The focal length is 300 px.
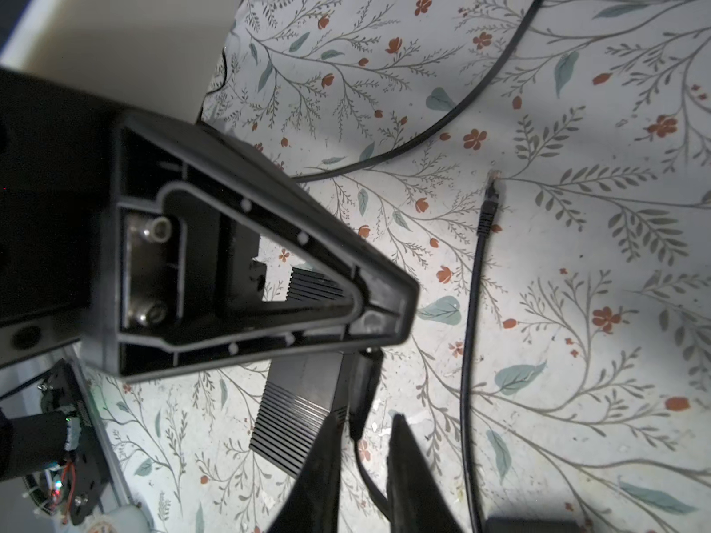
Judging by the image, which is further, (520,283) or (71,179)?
(520,283)

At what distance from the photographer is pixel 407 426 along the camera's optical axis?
8.7 centimetres

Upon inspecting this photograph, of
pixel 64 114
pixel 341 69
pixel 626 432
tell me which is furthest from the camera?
pixel 341 69

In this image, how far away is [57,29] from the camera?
0.070 metres

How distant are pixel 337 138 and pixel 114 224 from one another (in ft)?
0.803

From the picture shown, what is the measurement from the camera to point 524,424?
0.181 m

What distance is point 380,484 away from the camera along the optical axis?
21.6 centimetres

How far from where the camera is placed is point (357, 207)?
26.5cm

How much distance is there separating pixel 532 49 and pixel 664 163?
0.383ft

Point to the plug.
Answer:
(364, 387)

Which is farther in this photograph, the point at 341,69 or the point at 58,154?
the point at 341,69

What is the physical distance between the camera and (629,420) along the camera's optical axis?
159mm

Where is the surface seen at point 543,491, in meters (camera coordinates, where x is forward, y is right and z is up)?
(0.172, 0.109, -0.121)

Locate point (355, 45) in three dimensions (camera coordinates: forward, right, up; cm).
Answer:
(29.9, 0.1, 21.0)

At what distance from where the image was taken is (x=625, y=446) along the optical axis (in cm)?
15.8

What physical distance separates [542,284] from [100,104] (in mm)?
219

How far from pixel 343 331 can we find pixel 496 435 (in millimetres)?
164

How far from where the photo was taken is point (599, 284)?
17.4cm
